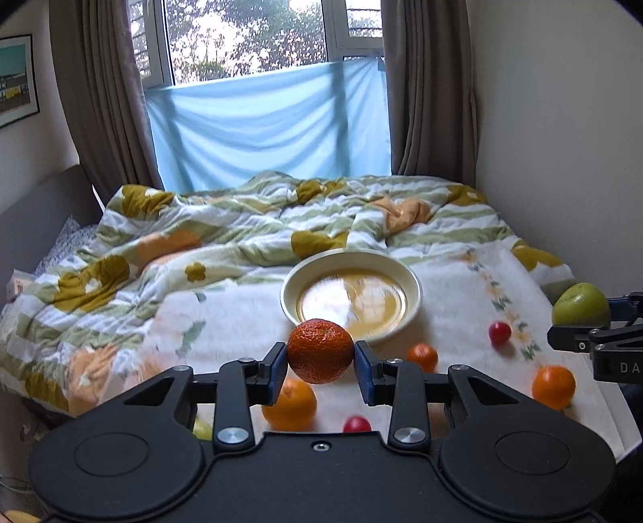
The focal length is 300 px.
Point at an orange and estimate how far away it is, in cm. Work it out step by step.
Location: (320, 347)
Opposite edges: (320, 319), (320, 383)
Size in pixels = 383 - 319 = 64 px
Physical size: about 3.0 cm
Depth = focal length * physical size / size in pixels = 300 * 3.0 / 64 = 14.1 cm
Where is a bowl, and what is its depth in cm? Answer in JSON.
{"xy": [392, 273], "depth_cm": 45.4}
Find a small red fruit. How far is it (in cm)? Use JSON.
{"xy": [356, 423], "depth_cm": 26.6}
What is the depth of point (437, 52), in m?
1.015
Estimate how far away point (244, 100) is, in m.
1.290
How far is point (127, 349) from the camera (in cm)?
62.6
